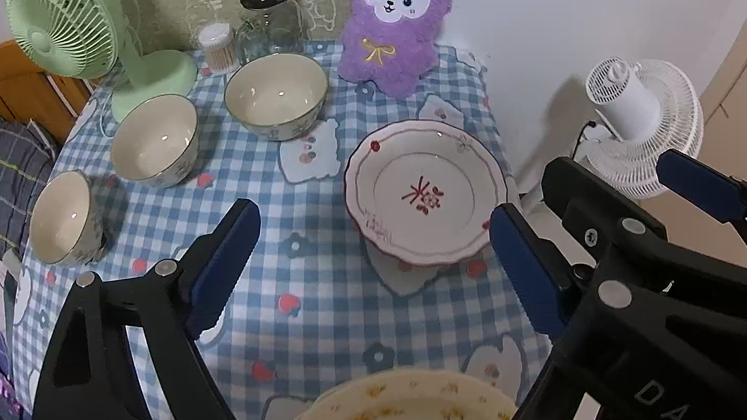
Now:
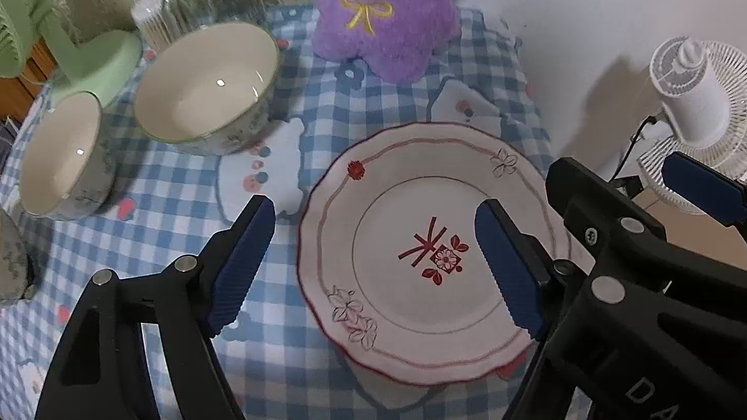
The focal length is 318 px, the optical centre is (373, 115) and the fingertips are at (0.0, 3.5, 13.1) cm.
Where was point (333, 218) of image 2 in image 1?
[363, 172]
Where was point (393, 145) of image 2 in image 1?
[396, 133]
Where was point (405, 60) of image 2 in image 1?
[402, 82]
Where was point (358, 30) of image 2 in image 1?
[373, 62]
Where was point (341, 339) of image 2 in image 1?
[372, 237]
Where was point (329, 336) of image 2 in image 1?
[365, 236]
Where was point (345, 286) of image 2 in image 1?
[371, 211]
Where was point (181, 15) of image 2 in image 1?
[241, 44]
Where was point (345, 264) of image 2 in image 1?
[370, 199]
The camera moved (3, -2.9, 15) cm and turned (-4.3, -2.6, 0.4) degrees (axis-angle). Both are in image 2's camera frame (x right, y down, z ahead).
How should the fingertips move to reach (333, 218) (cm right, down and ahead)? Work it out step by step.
Same point in image 1: (363, 172)
Lens distortion: small
Corrected for the turn = (363, 172) rotated by (4.3, 2.6, -0.4) degrees = (378, 148)
Disparity in y = 148 - 218 = -70 px
Pixels from centre = 148 - 115 = 33 px
Depth = (focal length × move down - pixels from centre × move ahead) / disparity = (318 × (-2.9) - 33 × 15) / (-70) = (-922.2 - 495) / (-70) = -1417.2 / (-70) = 20.2 cm
Right of the camera ≈ -2.6 cm
Down from the camera ≈ 6.8 cm
From the fingertips = (right, down, depth) - fingertips = (-2.6, 6.8, 20.2) - (0.0, 3.5, 13.1) = (-2.6, 3.3, 7.1) cm
Between the fingers? no
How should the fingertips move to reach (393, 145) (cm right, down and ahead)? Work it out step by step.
Same point in image 1: (396, 133)
Lens distortion: small
Corrected for the turn = (396, 133) rotated by (4.3, 2.6, -0.4) degrees = (411, 109)
Disparity in y = 109 - 145 = -36 px
Pixels from centre = 109 - 115 = -6 px
Depth = (focal length × move down - pixels from centre × move ahead) / disparity = (318 × (-2.9) - (-6) × 15) / (-36) = (-922.2 - (-90)) / (-36) = -832.2 / (-36) = 23.1 cm
Right of the camera = (x - centre x) × depth / focal length = (393 - 373) × 23.1 / 318 = 1.5 cm
Down from the camera = (y - centre y) × depth / focal length = (145 - 115) × 23.1 / 318 = 2.2 cm
From the fingertips = (right, down, depth) - fingertips = (1.5, 2.2, 23.1) - (0.0, 3.5, 13.1) = (1.5, -1.3, 10.0) cm
Between the fingers? no
